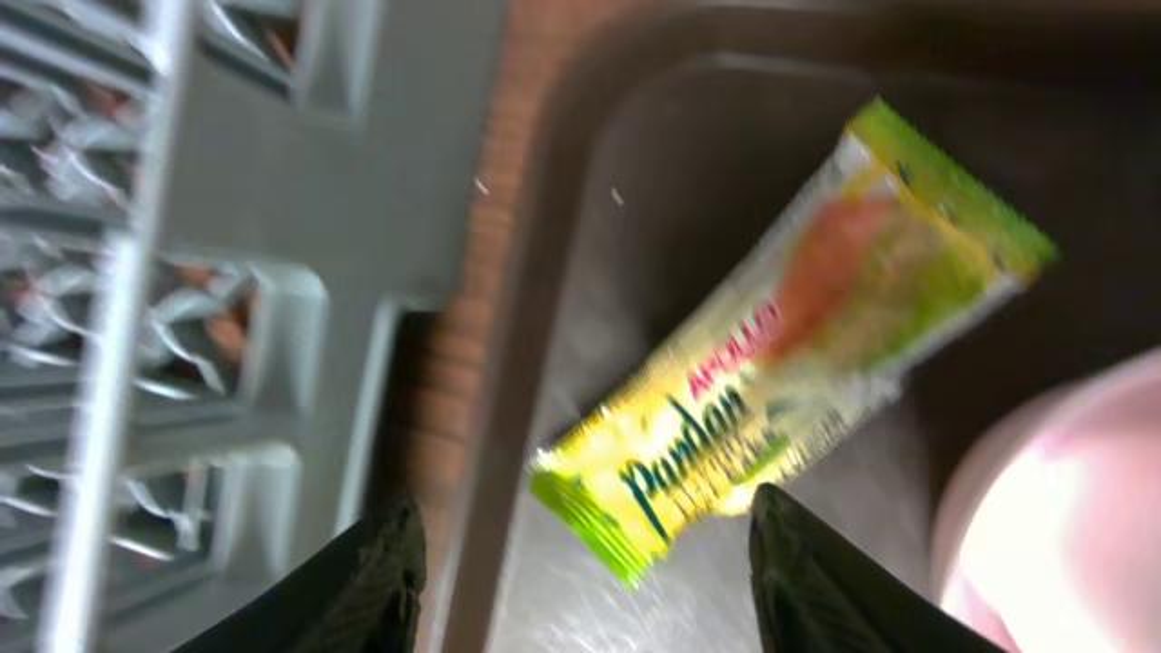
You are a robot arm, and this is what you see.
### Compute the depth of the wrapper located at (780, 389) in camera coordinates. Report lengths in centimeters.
14.9

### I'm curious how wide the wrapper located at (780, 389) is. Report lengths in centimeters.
4.8

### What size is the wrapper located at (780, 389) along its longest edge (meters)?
0.135

